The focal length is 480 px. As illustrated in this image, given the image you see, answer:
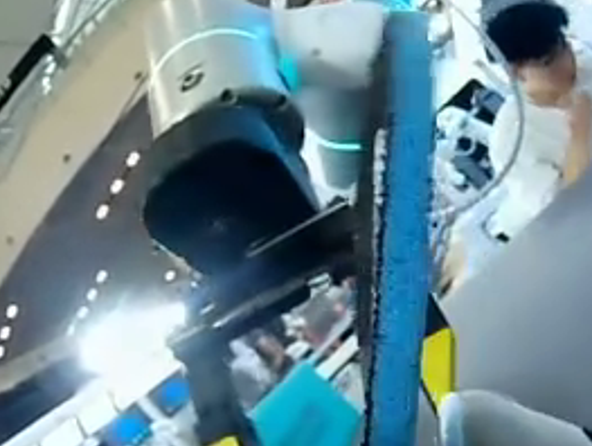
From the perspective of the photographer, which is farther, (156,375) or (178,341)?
(156,375)

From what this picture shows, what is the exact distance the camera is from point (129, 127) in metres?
6.283

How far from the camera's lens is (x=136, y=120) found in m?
6.299

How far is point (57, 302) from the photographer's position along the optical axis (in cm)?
601.4

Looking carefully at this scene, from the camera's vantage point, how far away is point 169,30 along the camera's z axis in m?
0.323

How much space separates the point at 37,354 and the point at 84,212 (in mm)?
2072

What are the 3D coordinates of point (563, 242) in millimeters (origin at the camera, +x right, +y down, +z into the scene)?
(358, 17, 571)

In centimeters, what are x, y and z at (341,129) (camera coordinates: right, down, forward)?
(3.3, -7.4, 37.0)

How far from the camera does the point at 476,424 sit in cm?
10.4

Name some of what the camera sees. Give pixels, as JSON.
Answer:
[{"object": "insole", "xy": [395, 271]}]

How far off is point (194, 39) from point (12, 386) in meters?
6.870

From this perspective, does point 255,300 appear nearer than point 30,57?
Yes

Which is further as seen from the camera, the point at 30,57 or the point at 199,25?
the point at 30,57

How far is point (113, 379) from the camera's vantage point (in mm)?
5787

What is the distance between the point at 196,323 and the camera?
0.232 m

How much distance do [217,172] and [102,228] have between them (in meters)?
6.627

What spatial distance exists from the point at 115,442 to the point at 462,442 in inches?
247.22

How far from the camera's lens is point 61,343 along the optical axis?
19.578ft
